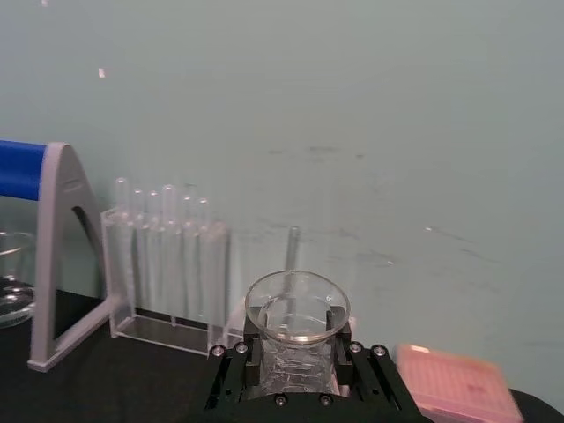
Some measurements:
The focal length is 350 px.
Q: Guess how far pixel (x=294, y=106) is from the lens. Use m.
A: 0.414 metres
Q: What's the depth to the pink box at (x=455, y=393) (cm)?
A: 37.2 centimetres
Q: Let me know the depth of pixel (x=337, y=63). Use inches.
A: 15.3 inches
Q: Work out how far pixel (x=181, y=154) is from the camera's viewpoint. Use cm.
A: 47.1 centimetres
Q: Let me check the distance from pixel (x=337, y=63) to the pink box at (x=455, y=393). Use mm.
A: 385 millimetres
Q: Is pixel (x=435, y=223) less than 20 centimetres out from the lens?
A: no
